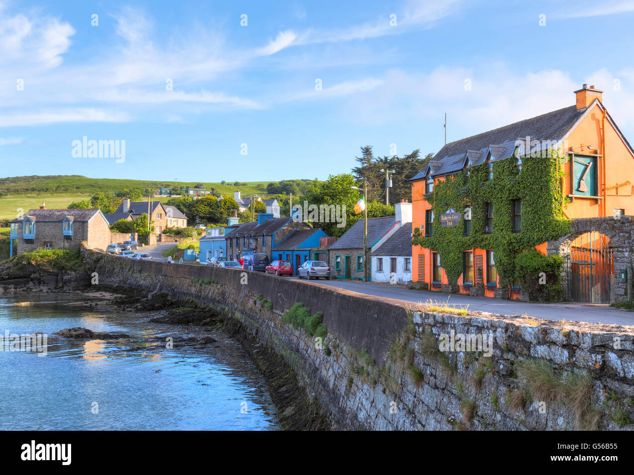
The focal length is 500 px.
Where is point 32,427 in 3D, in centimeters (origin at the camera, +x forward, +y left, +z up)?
(1273, 725, -485)

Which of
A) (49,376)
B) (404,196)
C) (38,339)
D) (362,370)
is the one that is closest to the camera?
(362,370)

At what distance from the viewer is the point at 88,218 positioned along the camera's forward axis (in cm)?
6939

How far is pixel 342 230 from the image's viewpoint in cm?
5708

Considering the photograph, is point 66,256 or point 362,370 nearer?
point 362,370

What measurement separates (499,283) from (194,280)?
24.0 m

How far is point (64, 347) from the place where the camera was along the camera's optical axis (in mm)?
23053

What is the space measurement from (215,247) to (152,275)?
63.3 feet

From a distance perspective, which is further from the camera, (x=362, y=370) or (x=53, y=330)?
(x=53, y=330)

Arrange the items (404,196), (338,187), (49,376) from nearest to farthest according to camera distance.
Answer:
1. (49,376)
2. (338,187)
3. (404,196)

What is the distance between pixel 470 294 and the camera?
86.0 ft

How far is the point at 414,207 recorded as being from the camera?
1276 inches

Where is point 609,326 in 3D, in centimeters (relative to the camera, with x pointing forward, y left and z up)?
(529, -312, -95)

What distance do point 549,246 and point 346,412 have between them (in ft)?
50.9

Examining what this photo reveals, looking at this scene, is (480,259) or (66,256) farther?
(66,256)

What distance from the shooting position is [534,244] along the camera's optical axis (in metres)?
22.4

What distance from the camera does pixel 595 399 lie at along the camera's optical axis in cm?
470

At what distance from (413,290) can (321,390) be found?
61.0 ft

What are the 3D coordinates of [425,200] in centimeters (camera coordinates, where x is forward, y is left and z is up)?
(3128, -682, 230)

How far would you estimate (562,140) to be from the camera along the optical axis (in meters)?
22.7

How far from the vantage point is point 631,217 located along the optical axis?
1848 cm
